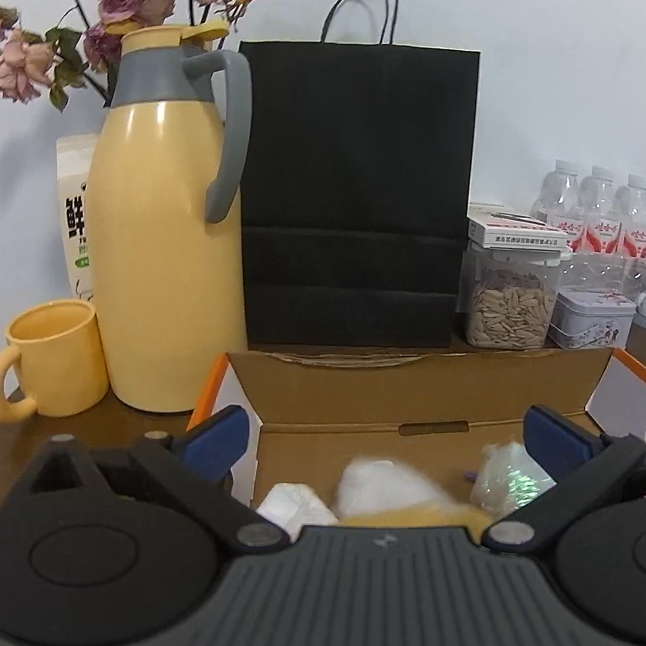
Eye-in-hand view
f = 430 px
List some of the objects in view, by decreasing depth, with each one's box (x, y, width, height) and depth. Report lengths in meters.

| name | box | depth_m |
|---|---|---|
| plastic water bottle | [532, 159, 53, 93] | 0.535 |
| plastic water bottle | [580, 166, 41, 88] | 0.530 |
| white small box | [550, 288, 86, 61] | 0.476 |
| clear plastic snack jar | [466, 243, 106, 107] | 0.463 |
| black paper bag | [240, 42, 240, 304] | 0.425 |
| white small box | [467, 203, 102, 48] | 0.407 |
| white small box | [56, 135, 42, 165] | 0.324 |
| yellow thermos jug | [86, 21, 165, 392] | 0.271 |
| dried pink flower | [83, 23, 39, 50] | 0.266 |

